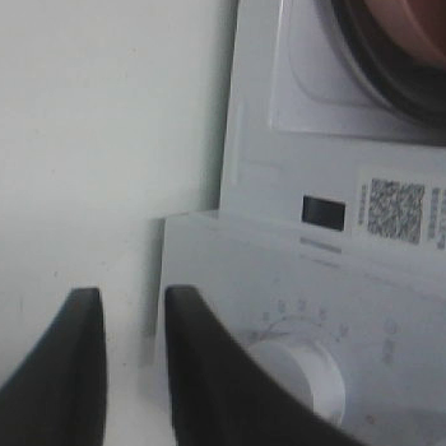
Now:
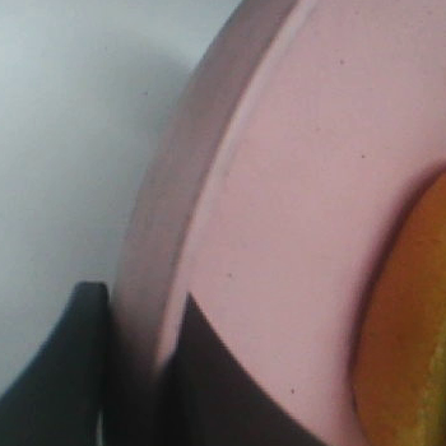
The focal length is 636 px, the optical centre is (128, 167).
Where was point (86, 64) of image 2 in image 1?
out of view
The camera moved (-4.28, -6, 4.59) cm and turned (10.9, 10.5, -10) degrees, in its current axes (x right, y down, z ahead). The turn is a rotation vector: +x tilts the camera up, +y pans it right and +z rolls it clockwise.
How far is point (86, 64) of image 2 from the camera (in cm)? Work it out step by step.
In image 1: out of view, so can't triangulate
Estimated depth ≈ 24.0 cm
